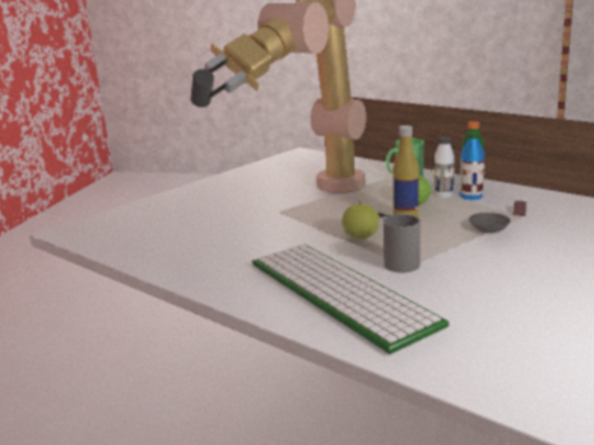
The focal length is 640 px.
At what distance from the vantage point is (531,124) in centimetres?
179.3

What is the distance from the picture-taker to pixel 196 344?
2.445 metres

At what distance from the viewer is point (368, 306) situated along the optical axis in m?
1.106

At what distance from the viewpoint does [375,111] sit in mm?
2151

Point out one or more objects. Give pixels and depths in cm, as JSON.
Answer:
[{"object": "keyboard", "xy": [352, 298], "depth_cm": 113.8}, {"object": "bottle", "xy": [405, 176], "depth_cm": 143.4}, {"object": "mug", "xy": [402, 242], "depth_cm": 123.3}, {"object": "bowl", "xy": [490, 221], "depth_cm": 145.8}]

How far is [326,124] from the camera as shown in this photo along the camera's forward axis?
169.8 centimetres

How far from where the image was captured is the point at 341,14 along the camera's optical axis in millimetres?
1551

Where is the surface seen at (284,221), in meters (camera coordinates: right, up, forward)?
(-0.029, 0.002, 1.564)

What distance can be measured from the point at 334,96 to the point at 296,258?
21.19 inches

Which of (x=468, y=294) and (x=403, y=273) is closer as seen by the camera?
(x=468, y=294)

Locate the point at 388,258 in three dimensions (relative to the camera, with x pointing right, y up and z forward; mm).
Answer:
(182, -70, 1260)

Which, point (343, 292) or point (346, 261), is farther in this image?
point (346, 261)

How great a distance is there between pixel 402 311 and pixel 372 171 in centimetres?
88.5

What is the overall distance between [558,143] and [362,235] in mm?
740

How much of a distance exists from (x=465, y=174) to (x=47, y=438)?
1.450 m

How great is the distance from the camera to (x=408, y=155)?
142.8 centimetres

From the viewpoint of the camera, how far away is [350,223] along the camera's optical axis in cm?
139.3
